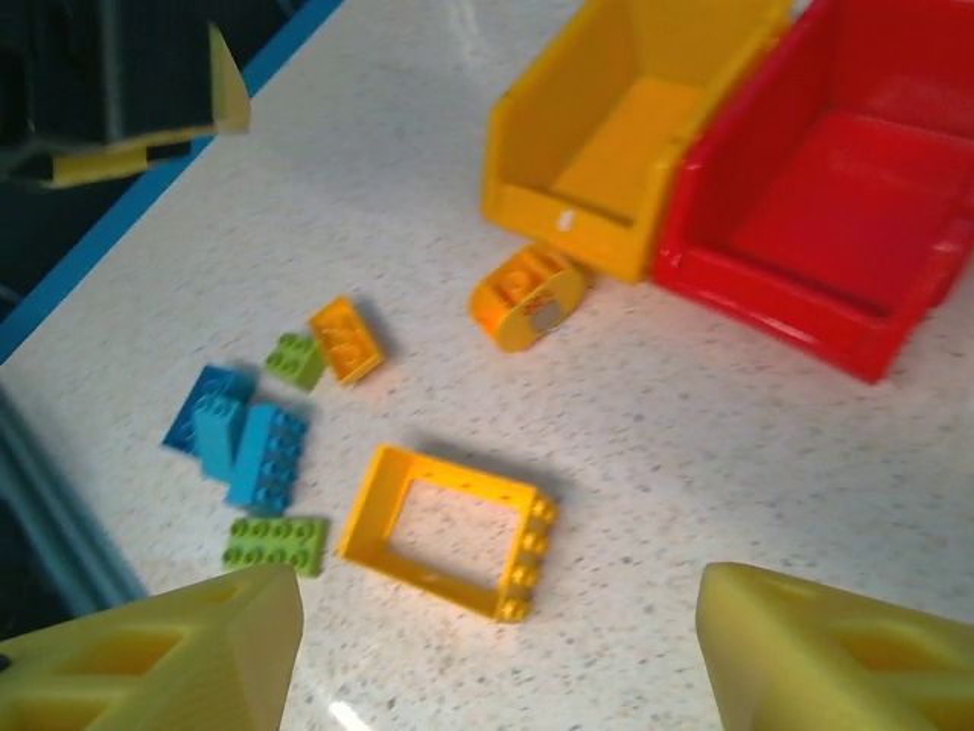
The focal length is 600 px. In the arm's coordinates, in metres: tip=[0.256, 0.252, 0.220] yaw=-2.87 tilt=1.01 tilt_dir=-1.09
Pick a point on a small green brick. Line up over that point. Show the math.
Small green brick: pixel (294, 361)
Going straight down, the gripper lands at: (646, 668)
Error right in the picture ≈ -0.200 m
Error up in the picture ≈ 0.184 m
Picture right, in the arm's axes = (cos(yaw), sin(yaw)) = (cos(-2.87), sin(-2.87)) = (-0.963, -0.268)
Picture up, in the arm's axes = (-sin(yaw), cos(yaw)) = (0.268, -0.963)
Move = error right × picture right + error up × picture up = -0.200 × (-0.963, -0.268) + 0.184 × (0.268, -0.963) = (0.242, -0.124) m
New position = tip + move = (0.256, 0.252) + (0.242, -0.124) = (0.498, 0.128) m
Distance to move = √(0.242² + (-0.124)²) = 0.272 m
Lined up already (within 0.02 m)? 0.272 ≥ 0.02, so no
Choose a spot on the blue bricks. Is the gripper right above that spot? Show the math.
Blue bricks: pixel (248, 437)
Going straight down, the gripper lands at: (646, 668)
Error right in the picture ≈ -0.217 m
Error up in the picture ≈ 0.130 m
Picture right, in the arm's axes = (cos(yaw), sin(yaw)) = (cos(-2.87), sin(-2.87)) = (-0.963, -0.268)
Picture up, in the arm's axes = (-sin(yaw), cos(yaw)) = (0.268, -0.963)
Move = error right × picture right + error up × picture up = -0.217 × (-0.963, -0.268) + 0.130 × (0.268, -0.963) = (0.244, -0.067) m
New position = tip + move = (0.256, 0.252) + (0.244, -0.067) = (0.500, 0.185) m
Distance to move = √(0.244² + (-0.067)²) = 0.253 m
Lined up (within 0.02 m)? 0.253 ≥ 0.02, so no
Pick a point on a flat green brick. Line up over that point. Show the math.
Flat green brick: pixel (277, 544)
Going straight down, the gripper lands at: (646, 668)
Error right in the picture ≈ -0.202 m
Error up in the picture ≈ 0.070 m
Picture right, in the arm's axes = (cos(yaw), sin(yaw)) = (cos(-2.87), sin(-2.87)) = (-0.963, -0.268)
Picture up, in the arm's axes = (-sin(yaw), cos(yaw)) = (0.268, -0.963)
Move = error right × picture right + error up × picture up = -0.202 × (-0.963, -0.268) + 0.070 × (0.268, -0.963) = (0.213, -0.013) m
New position = tip + move = (0.256, 0.252) + (0.213, -0.013) = (0.469, 0.239) m
Distance to move = √(0.213² + (-0.013)²) = 0.213 m
Lined up already (within 0.02 m)? 0.213 ≥ 0.02, so no
